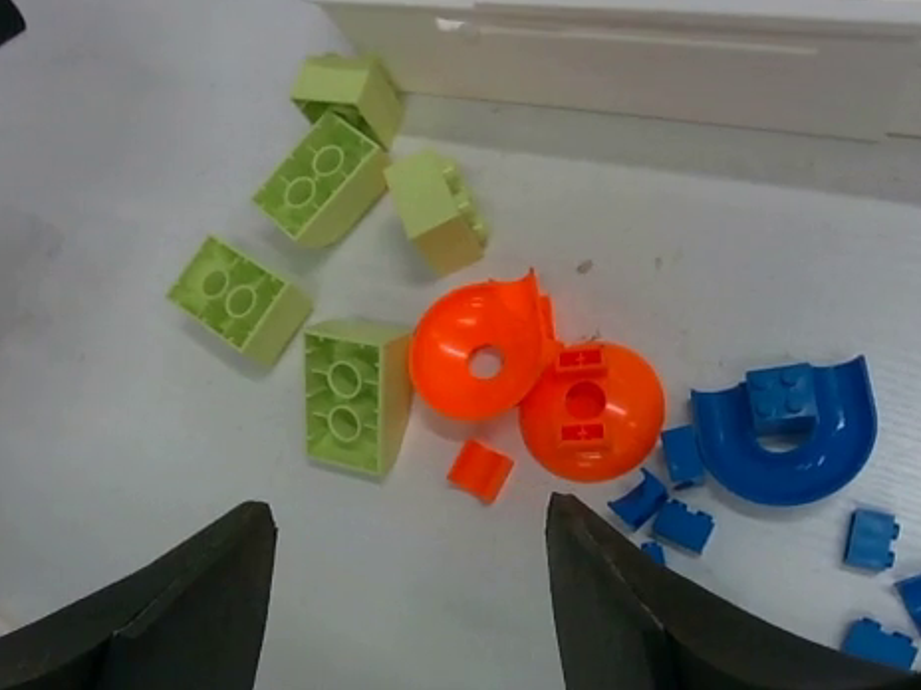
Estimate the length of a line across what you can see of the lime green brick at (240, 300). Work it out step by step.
True size ~ 3.0 cm
Endpoints: (217, 333), (263, 269)
Size in the image = sqrt((263 - 217)**2 + (333 - 269)**2) = 79 px
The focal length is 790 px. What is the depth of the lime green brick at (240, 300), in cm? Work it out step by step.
Depth = focal length * true size / size in the image = 790 * 3.0 / 79 = 30.0 cm
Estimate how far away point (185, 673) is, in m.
0.10
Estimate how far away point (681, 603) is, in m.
0.09
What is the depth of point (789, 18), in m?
0.20
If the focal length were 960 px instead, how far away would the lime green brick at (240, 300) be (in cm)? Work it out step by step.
Depth = focal length * true size / size in the image = 960 * 3.0 / 79 = 36.5 cm
